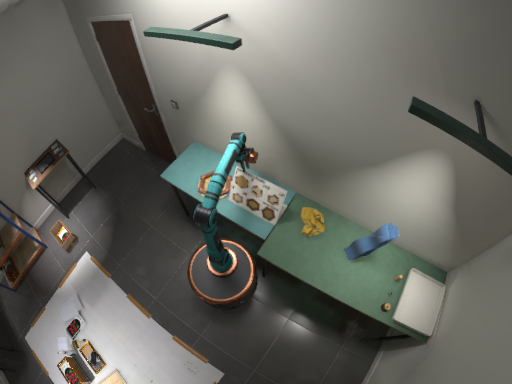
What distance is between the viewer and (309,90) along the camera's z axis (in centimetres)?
123.4

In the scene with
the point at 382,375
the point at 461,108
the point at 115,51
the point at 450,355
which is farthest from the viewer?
the point at 115,51

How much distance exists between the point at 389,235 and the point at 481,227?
64.1 cm

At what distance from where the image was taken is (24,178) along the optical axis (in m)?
2.281

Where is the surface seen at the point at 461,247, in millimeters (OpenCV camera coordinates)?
(1417, 383, 1309)

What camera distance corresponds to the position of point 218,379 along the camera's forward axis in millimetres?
1857

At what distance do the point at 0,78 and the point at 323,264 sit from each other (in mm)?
3627

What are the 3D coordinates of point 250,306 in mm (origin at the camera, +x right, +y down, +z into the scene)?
(-53, 1098, 2255)

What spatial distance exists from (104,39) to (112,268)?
243.9cm

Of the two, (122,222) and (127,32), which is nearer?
(127,32)

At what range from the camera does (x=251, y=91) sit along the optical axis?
147.2 cm

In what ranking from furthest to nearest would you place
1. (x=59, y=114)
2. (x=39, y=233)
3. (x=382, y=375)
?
(x=39, y=233), (x=59, y=114), (x=382, y=375)

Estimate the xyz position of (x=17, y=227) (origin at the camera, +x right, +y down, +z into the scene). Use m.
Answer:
(-2.838, 0.422, 2.032)

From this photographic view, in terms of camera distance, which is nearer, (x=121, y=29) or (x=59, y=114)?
(x=121, y=29)

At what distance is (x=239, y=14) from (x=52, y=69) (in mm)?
2557

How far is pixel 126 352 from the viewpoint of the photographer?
1949 mm

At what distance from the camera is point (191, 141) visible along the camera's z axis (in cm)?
240.3

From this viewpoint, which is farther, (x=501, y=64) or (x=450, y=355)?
(x=450, y=355)

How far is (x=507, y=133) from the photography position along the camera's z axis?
68.7cm

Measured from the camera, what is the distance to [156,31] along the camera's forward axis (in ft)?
3.305

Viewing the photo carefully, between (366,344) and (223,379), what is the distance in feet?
4.579

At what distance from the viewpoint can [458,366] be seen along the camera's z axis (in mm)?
835

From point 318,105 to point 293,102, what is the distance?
0.155m
